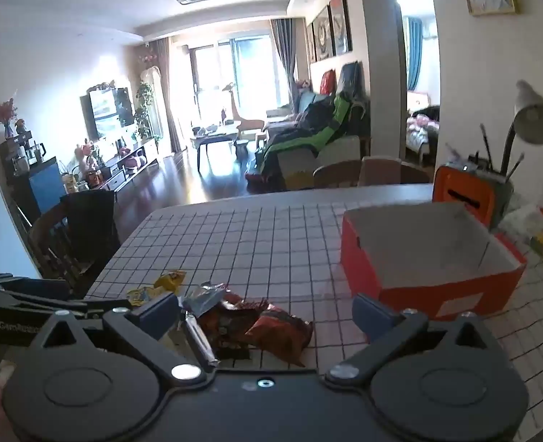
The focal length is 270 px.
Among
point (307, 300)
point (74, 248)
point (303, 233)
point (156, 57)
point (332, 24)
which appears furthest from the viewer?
point (156, 57)

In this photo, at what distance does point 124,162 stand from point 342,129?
2.897 meters

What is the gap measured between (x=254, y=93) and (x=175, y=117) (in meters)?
1.493

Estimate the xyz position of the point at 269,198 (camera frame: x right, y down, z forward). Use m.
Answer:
(-0.005, -0.068, 0.808)

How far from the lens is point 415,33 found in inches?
141.07

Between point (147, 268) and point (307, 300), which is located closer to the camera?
point (307, 300)

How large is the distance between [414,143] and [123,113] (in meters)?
4.337

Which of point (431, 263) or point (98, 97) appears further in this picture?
point (98, 97)

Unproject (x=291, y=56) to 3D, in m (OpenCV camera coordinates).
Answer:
(0.360, -2.905, 4.120)

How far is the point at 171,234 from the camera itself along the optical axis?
2.224 ft

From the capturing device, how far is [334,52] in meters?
2.653

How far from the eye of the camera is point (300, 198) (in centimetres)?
78.6

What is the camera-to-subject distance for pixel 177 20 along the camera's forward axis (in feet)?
10.915

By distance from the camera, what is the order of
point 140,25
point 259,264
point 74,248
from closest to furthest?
point 259,264 < point 74,248 < point 140,25

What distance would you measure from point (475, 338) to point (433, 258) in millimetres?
499

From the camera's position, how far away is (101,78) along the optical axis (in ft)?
9.425

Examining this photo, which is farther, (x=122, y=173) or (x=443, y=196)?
(x=122, y=173)

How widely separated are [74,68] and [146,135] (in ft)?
6.359

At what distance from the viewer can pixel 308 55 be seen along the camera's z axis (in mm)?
3979

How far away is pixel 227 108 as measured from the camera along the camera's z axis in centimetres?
444.9

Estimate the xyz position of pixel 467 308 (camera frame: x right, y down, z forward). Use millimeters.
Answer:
(289, 124, 301)

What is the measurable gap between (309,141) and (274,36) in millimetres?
3315

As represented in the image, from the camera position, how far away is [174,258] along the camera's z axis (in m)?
0.582
